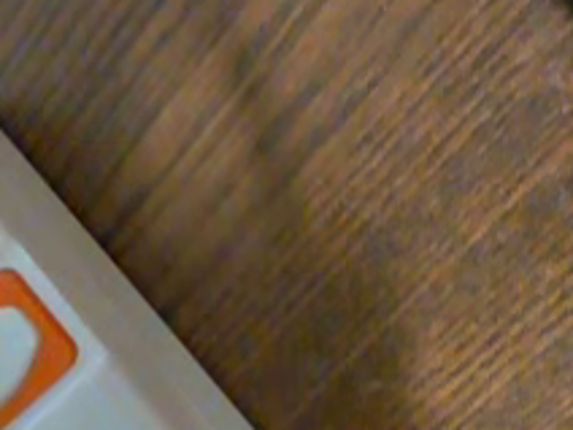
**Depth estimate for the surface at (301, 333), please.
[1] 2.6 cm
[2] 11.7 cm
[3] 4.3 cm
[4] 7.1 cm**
2

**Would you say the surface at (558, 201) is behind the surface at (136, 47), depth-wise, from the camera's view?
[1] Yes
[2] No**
2

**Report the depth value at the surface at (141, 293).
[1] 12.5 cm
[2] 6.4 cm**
1

